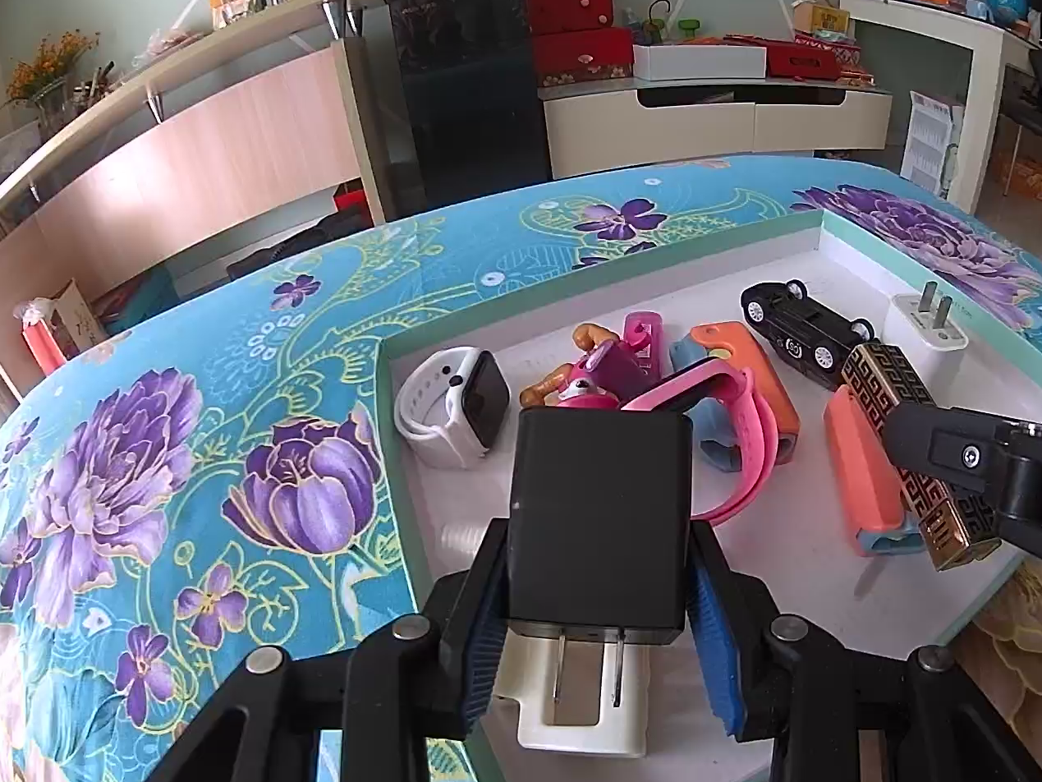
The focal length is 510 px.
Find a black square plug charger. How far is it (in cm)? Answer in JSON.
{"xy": [600, 481], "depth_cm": 10.7}
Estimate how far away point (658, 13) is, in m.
1.296
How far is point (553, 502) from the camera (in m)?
0.105
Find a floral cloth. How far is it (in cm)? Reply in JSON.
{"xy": [185, 500], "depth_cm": 19.7}
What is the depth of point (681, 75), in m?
1.214
